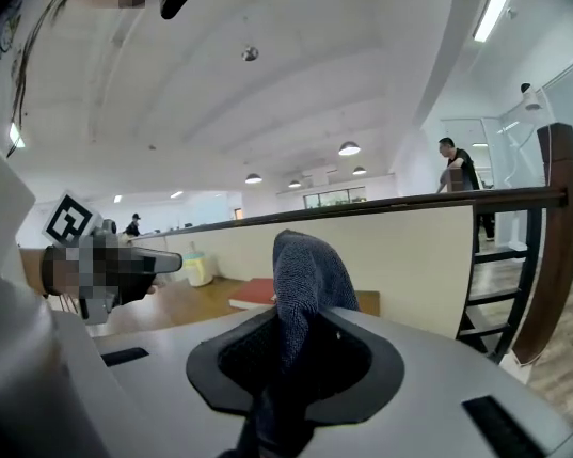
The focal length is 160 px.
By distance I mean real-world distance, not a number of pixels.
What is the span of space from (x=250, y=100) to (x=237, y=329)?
4.153m

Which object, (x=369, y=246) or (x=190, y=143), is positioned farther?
(x=190, y=143)

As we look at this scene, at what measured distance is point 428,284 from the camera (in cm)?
36.7

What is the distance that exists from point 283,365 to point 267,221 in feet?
1.859

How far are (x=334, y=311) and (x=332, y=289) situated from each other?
21mm

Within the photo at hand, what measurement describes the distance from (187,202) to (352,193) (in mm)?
6056

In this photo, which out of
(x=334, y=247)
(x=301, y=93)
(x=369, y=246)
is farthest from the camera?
(x=301, y=93)

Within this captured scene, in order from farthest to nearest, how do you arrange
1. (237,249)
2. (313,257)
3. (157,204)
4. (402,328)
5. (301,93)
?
1. (157,204)
2. (301,93)
3. (237,249)
4. (313,257)
5. (402,328)

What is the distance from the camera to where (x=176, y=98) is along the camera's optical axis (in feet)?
8.012

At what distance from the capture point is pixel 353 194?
5.441 meters

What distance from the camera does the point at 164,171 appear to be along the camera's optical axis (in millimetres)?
4016

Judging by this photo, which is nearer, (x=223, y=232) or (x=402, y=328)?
(x=402, y=328)

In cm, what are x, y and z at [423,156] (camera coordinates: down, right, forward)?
(-144.6, 268.3, 238.4)

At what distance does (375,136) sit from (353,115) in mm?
1323

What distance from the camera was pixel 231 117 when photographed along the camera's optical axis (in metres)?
3.436

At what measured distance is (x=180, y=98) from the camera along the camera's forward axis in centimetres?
247.8

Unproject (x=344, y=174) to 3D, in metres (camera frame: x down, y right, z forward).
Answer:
(-2.023, 2.119, 5.537)

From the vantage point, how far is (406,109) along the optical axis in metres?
1.869

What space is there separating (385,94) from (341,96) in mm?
1021

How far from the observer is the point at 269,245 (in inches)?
24.86

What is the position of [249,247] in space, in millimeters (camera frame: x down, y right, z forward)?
(79, -163, 691)

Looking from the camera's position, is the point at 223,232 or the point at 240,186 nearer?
the point at 223,232

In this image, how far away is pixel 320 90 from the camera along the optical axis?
2.706 m
